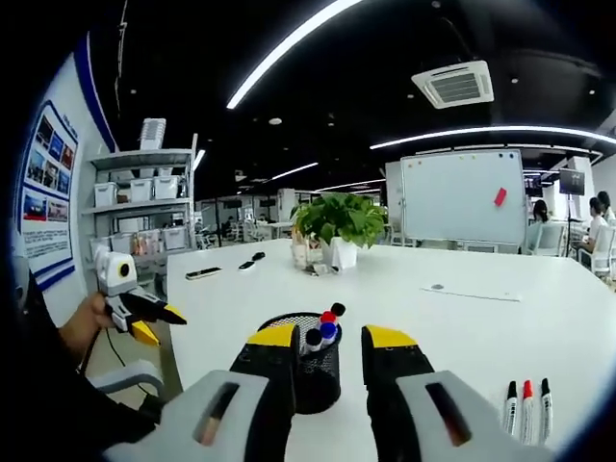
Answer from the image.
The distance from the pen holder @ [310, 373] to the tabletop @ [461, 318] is 34.0 centimeters.
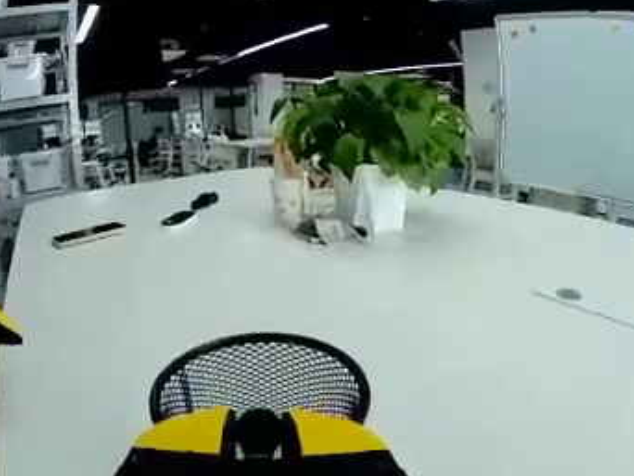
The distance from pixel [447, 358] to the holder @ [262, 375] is 21.6 centimeters.
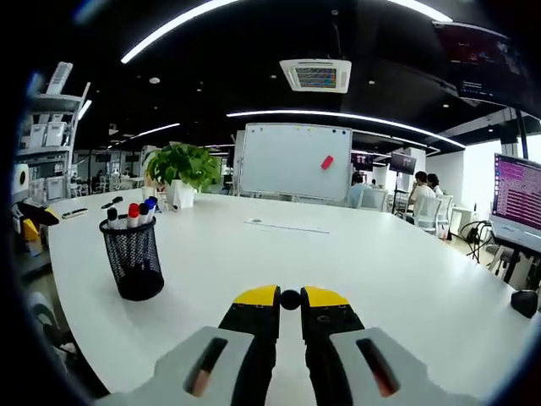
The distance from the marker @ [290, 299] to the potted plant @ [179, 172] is 70.0 centimeters.
